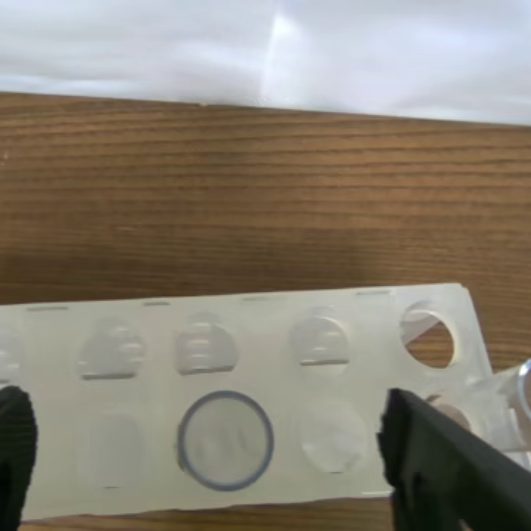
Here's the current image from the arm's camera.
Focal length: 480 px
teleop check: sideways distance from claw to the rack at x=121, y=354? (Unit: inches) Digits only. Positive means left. 1.0
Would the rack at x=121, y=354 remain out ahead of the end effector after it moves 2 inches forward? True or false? False.
